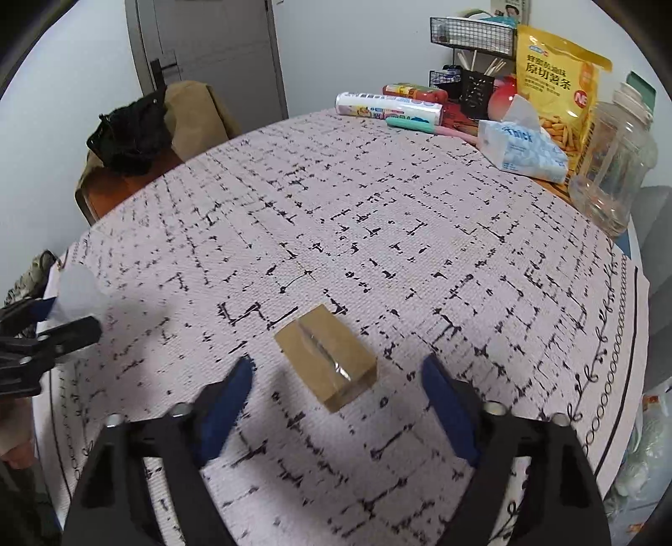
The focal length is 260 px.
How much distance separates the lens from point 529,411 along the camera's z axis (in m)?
0.110

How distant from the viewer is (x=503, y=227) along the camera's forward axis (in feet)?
0.672

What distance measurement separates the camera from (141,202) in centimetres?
30.1

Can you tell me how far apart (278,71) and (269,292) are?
5.954ft

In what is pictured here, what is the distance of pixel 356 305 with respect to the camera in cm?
16.6

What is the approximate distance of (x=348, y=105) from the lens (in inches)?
15.40

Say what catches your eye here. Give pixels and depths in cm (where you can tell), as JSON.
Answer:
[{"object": "wrapped roll", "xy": [388, 109], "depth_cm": 36.7}, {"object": "yellow snack bag", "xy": [554, 83]}, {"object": "tissue pack", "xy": [520, 147], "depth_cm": 23.8}, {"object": "small brown cardboard box", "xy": [325, 356], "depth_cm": 11.8}, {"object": "wire rack", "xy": [469, 33]}, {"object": "clear plastic jar", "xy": [617, 160]}]

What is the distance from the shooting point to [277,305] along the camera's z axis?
0.170 m

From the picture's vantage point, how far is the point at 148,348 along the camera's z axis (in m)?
0.153

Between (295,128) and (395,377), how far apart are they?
0.435 meters

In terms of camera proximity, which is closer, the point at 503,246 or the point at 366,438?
the point at 366,438

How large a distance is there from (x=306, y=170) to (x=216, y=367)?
23.7 centimetres

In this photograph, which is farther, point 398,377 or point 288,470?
point 398,377

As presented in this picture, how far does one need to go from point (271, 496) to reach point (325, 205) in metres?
0.231

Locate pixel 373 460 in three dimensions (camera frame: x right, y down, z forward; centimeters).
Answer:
(1.9, 8.7, 10.9)

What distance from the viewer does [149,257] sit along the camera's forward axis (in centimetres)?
21.5

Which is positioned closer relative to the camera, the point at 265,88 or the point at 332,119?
the point at 332,119

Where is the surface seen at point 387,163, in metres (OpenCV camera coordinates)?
(0.062, -0.151, 0.283)
